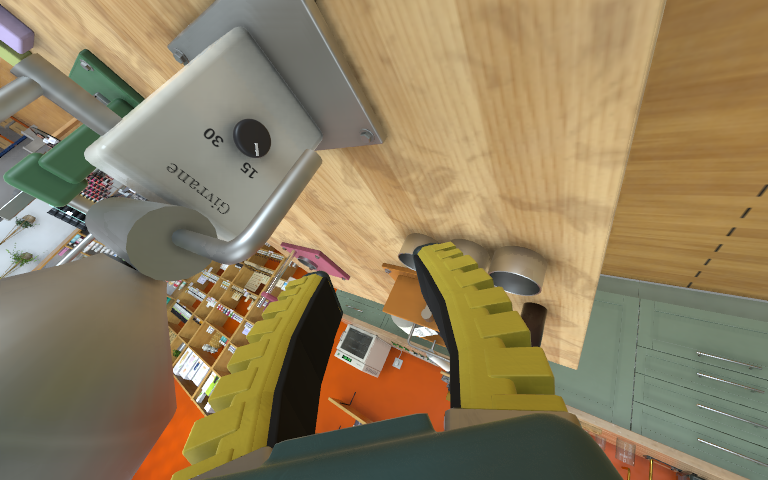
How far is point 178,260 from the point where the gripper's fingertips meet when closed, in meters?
0.140

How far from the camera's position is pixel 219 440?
0.213 feet

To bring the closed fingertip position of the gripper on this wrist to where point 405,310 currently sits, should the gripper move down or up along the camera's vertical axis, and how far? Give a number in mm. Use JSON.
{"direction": "down", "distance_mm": 124}

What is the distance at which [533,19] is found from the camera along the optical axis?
16.1cm

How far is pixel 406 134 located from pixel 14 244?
570.0 centimetres

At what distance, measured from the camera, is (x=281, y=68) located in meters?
0.260

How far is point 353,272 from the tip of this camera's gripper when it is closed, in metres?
0.735

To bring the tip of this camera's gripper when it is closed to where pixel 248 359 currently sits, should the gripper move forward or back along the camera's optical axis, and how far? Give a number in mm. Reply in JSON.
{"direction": "back", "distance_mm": 50}

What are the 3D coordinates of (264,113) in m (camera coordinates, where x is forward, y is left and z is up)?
(0.255, 0.111, 0.118)

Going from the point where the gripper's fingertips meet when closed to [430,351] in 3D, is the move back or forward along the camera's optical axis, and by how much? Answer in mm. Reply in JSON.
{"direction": "forward", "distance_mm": 381}

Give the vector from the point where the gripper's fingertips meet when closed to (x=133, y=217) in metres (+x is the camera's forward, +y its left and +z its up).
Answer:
(0.033, 0.153, 0.038)

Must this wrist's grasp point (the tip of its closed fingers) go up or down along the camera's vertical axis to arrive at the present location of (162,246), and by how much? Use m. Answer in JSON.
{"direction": "up", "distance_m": 0.020}

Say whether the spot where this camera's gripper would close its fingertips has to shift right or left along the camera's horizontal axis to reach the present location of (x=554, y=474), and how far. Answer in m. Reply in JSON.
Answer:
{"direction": "right", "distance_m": 0.026}

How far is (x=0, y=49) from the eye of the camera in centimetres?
48.8

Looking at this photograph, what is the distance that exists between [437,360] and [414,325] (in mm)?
78

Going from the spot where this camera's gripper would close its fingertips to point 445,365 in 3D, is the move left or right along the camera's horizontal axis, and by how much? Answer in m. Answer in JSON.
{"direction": "right", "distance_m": 0.133}

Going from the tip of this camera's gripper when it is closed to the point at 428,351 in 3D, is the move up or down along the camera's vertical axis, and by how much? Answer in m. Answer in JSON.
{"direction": "down", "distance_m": 0.187}

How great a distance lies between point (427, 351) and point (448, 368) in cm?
11.3

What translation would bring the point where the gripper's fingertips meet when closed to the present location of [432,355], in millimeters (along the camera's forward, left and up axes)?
(375, -95, -192)

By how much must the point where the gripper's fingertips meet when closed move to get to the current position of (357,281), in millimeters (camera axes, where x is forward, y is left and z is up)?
(809, 88, -119)
